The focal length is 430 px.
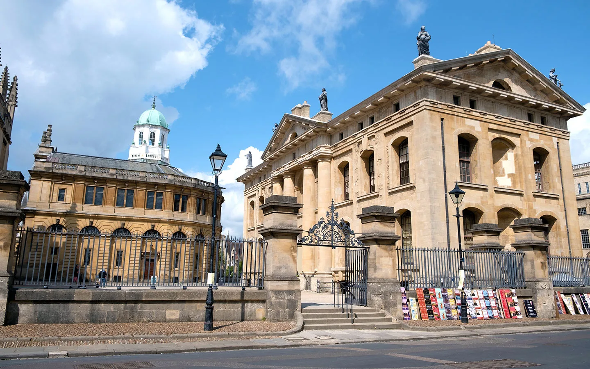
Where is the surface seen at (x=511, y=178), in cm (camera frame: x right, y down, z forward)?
(1411, -39, 2789)

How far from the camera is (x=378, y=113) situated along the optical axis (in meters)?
29.5

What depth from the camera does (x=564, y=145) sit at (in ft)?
100

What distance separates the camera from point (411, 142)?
85.6 feet

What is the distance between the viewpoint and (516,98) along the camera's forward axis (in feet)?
91.6

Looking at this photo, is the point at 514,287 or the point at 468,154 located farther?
the point at 468,154

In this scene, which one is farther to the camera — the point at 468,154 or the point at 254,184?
the point at 254,184

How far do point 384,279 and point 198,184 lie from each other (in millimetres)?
41602

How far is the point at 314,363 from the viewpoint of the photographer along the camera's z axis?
8766mm

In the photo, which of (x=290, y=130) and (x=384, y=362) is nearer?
(x=384, y=362)

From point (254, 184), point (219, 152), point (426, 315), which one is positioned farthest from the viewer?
point (254, 184)

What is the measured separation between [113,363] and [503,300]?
15468mm

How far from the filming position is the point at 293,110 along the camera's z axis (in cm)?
4216

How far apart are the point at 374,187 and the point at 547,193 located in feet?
37.3

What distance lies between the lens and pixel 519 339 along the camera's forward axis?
522 inches

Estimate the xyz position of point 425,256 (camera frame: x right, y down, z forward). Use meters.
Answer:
(5.18, 2.88, 17.00)

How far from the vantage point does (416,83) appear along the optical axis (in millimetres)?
25578

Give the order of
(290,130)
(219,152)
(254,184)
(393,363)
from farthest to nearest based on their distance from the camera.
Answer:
(254,184) > (290,130) > (219,152) > (393,363)

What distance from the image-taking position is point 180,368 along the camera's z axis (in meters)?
7.96

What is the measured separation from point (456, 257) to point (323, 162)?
16210 millimetres

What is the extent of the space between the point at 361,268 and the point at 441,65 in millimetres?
14794

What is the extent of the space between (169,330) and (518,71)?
92.9 ft

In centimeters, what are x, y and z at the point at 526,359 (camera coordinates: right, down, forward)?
(523, 394, 964)
